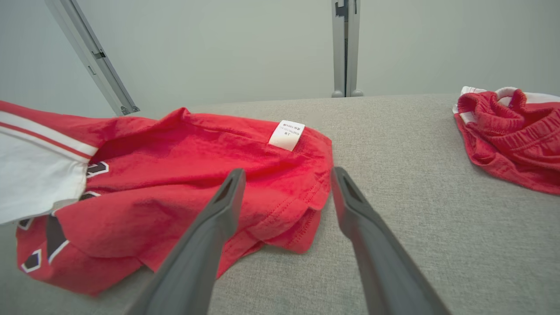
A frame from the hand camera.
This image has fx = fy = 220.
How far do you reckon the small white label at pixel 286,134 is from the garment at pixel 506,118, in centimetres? 21.6 centimetres
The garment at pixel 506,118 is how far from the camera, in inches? 7.9 inches
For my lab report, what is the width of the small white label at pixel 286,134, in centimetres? 2.6 centimetres
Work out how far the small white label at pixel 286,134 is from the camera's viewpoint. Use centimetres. 22.1 centimetres
